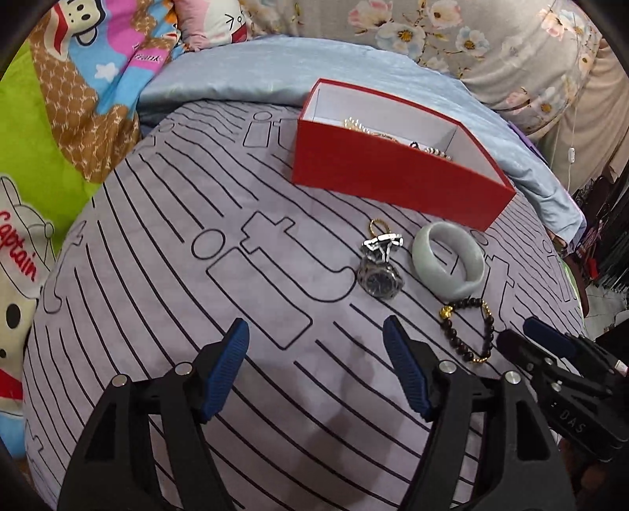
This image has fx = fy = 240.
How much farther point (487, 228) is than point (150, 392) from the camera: 0.17m.
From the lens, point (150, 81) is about 0.31m away.
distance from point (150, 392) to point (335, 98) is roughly 0.37m
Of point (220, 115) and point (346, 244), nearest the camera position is point (346, 244).
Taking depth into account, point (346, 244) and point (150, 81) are 0.51m apart.
